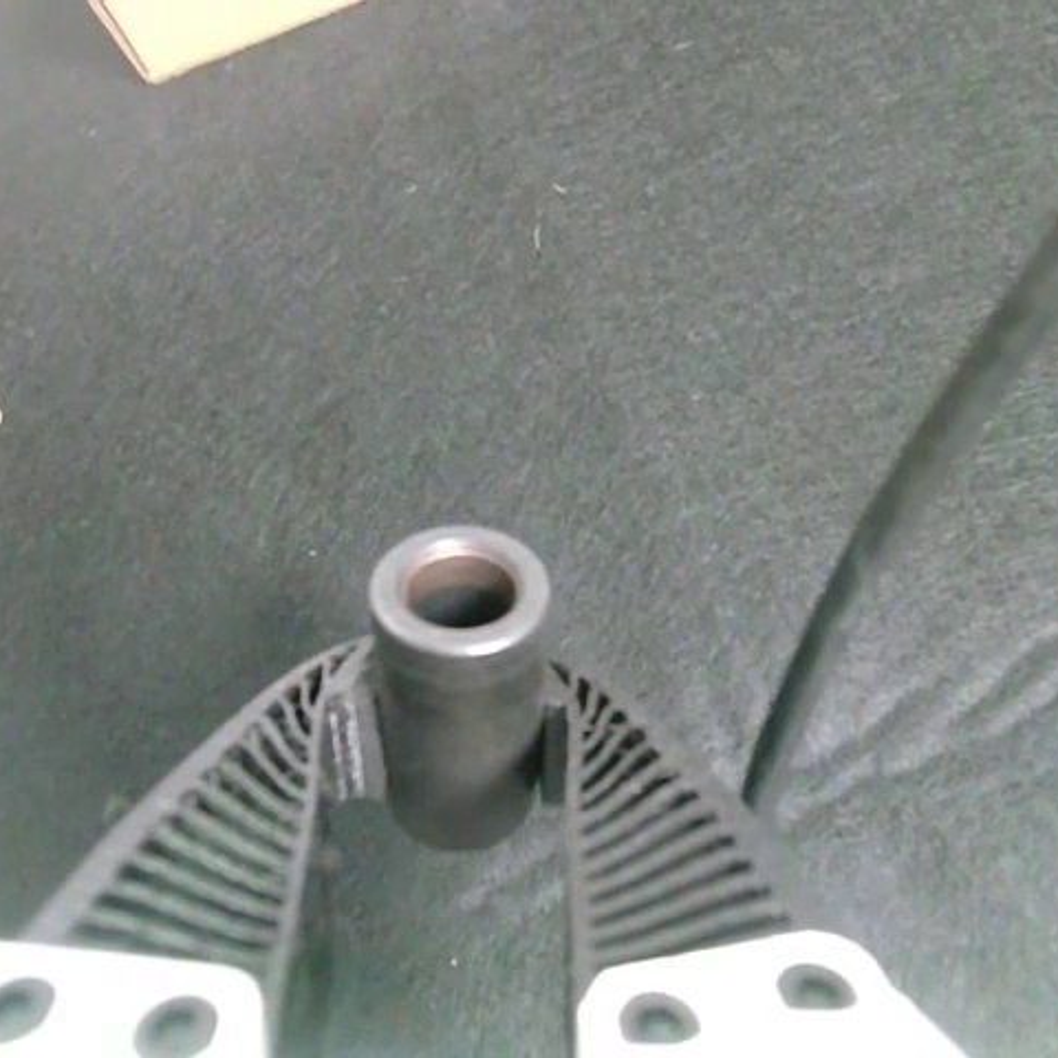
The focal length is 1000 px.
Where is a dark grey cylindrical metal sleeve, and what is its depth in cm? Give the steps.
Pixel: (457, 594)
Edge pixels: (375, 687), (543, 687)
Apparent size = 543 - 375 = 168 px
Actual size ≈ 1.9 cm
Distance from the camera = focal length * actual size / apparent size = 1000 * 1.9 / 168 = 11.3 cm
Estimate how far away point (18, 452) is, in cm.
20.7
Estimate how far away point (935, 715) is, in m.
0.159
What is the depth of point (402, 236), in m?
0.205
